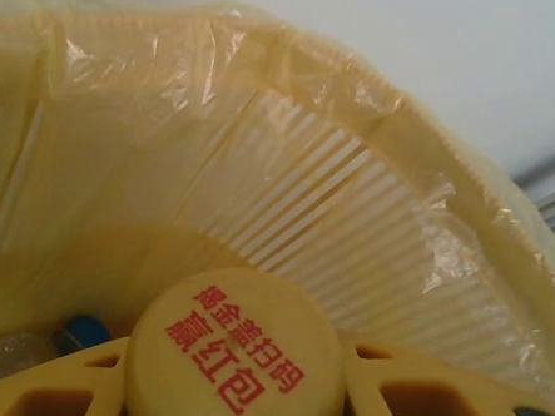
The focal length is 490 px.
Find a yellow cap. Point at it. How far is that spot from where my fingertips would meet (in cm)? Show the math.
Where the fingertips would meet: at (236, 352), depth: about 9.4 cm
Yellow cap: at (234, 379), depth: about 6.2 cm
Forward = object depth - fingertip depth = 6.2 - 9.4 = -3.2 cm
Right of the fingertips: about 0.0 cm
Down from the fingertips: about -0.8 cm
Straight-line distance = sqrt(forward^2 + right^2 + down^2) = sqrt((-3.2)^2 + 0.0^2 + (-0.8)^2) = 3.3 cm
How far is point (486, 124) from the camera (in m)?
0.626
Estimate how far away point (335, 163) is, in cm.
17.5
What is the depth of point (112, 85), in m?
0.114
